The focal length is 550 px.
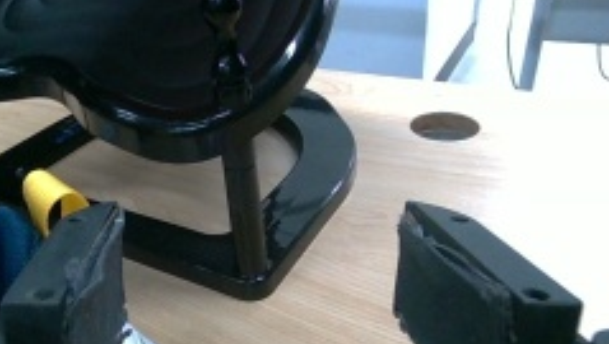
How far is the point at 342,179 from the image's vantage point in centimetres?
36.4

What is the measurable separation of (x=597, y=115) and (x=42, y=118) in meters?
0.47

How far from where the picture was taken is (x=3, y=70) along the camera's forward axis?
29.3cm

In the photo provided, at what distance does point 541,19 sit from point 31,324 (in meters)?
1.72

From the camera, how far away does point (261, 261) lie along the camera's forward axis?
0.28m

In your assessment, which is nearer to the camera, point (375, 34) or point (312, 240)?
point (312, 240)

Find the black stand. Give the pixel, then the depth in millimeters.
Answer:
(184, 72), 260 millimeters

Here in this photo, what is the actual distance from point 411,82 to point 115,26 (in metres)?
0.29

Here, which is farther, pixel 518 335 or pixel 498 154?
pixel 498 154

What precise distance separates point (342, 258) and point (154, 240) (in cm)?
10.9

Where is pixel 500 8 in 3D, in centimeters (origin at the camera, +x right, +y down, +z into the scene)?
(80.8, -68.1, 255.2)

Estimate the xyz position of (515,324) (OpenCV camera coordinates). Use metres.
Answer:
(0.026, 0.020, 0.074)

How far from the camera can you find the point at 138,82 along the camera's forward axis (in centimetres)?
26.1

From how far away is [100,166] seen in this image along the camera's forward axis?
1.358 ft

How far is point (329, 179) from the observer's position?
1.191 feet

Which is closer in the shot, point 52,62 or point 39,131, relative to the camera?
point 52,62

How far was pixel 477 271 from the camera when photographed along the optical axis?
0.273 ft

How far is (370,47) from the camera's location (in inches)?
72.06
